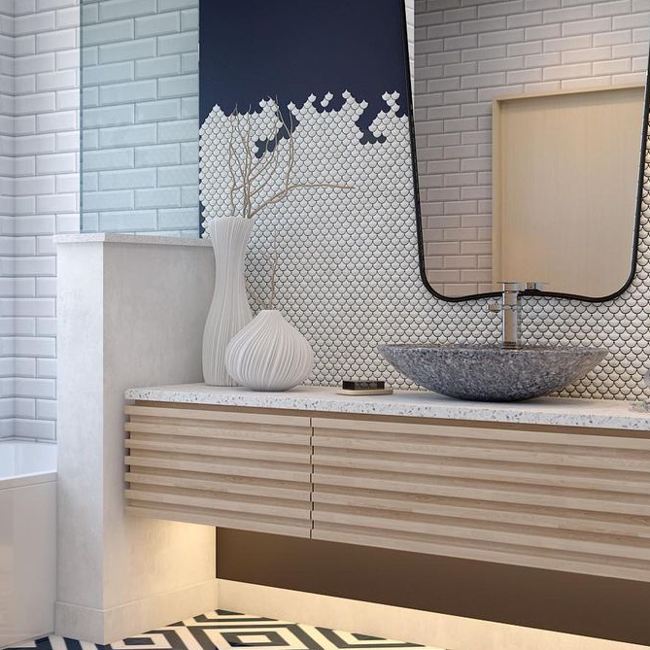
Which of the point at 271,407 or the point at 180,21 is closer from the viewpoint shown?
the point at 271,407

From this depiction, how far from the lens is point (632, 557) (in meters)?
3.17

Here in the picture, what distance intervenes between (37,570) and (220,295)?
1.13 meters

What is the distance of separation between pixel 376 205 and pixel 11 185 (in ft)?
6.30

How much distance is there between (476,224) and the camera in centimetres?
390

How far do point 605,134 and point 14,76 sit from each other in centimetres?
281

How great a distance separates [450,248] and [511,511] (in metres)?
0.99

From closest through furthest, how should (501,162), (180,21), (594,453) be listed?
1. (594,453)
2. (501,162)
3. (180,21)

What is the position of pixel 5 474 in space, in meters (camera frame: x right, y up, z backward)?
(-1.34, -0.63, -4.99)

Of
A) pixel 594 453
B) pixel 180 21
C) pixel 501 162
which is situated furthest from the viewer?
pixel 180 21

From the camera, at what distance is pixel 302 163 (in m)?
4.31

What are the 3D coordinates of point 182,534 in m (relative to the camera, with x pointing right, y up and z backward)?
(-0.52, -0.76, -4.35)

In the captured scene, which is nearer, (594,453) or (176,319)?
(594,453)

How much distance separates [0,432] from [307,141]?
2.00 meters

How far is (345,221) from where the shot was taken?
4.23 m

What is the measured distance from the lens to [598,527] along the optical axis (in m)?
3.21

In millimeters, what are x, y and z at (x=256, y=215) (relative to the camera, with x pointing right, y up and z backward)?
(-256, 407, -4412)

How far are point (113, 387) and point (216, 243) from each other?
639mm

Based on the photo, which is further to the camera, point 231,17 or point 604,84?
point 231,17

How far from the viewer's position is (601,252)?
3690 millimetres

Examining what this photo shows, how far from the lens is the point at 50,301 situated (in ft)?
16.9

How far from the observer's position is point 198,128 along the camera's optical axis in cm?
456

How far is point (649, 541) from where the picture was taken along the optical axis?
3.15 metres
